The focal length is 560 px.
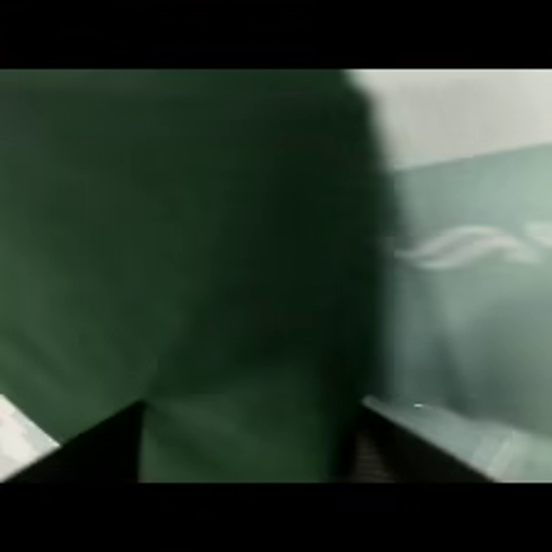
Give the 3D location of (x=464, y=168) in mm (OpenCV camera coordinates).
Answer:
(50, -31, 127)

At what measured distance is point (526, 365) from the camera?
0.14m

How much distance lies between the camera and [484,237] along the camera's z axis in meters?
0.13

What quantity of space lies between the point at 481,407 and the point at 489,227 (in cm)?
5.3

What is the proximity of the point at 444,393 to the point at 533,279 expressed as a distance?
45 millimetres

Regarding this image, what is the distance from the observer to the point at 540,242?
0.12 m

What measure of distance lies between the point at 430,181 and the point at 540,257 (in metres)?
0.03

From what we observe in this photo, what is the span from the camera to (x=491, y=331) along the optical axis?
14.2 cm

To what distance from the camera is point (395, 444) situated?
0.512 feet

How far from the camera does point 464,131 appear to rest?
0.406ft

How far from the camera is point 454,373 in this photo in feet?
0.51

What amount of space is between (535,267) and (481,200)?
0.75 inches

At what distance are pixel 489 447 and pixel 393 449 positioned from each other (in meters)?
0.03

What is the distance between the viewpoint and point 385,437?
0.531ft

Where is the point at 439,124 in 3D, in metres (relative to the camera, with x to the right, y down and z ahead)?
(0.045, -0.041, 0.127)

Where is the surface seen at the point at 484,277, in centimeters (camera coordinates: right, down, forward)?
(5.9, -0.7, 13.6)

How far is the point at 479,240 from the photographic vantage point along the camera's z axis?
0.13 meters

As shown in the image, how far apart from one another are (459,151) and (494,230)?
0.064ft
